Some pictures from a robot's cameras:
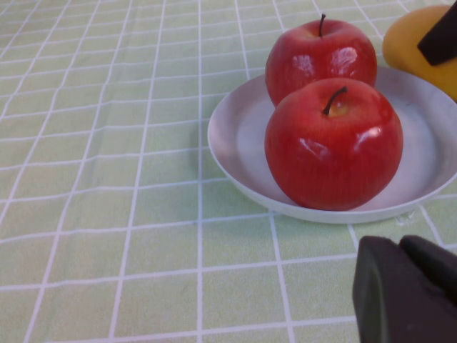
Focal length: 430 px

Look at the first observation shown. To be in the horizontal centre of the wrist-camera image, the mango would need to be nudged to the left.
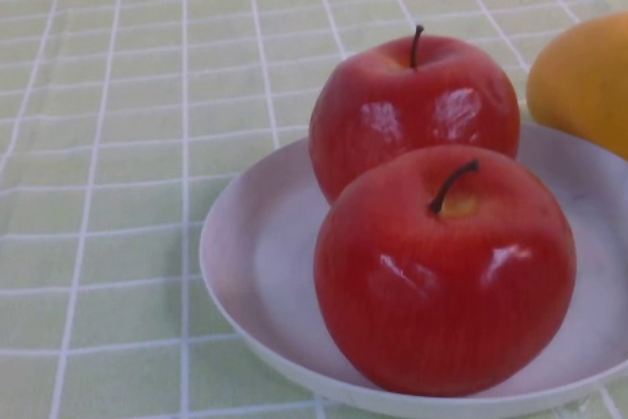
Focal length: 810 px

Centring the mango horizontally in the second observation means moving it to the left.
